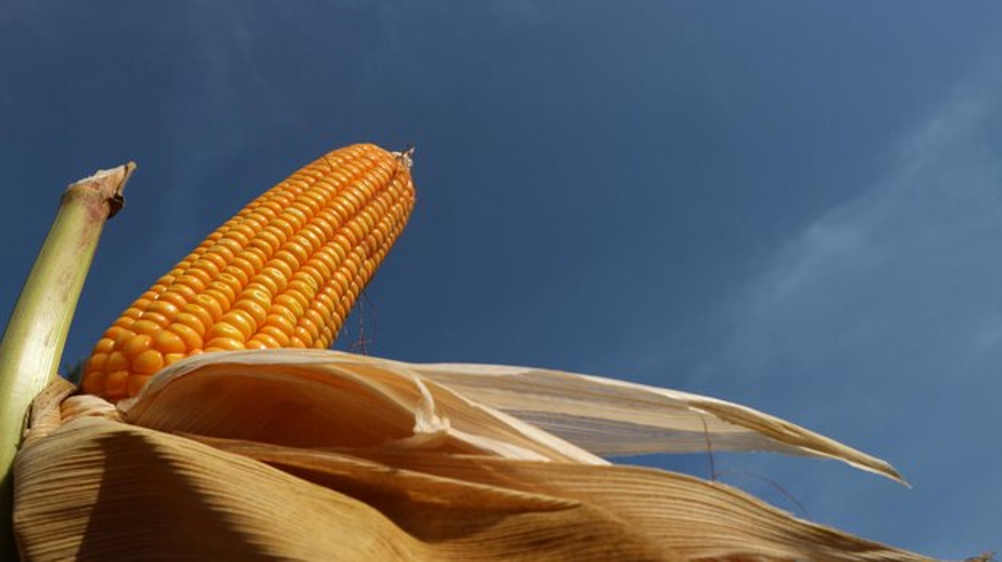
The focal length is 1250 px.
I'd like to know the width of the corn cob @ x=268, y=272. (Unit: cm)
6
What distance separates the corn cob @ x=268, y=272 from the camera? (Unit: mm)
469
